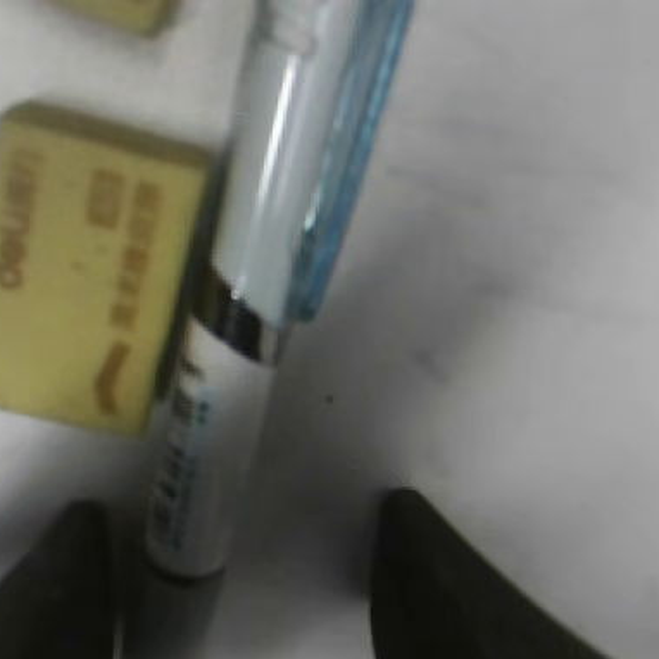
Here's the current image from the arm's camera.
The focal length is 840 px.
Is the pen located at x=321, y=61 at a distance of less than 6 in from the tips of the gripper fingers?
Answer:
Yes
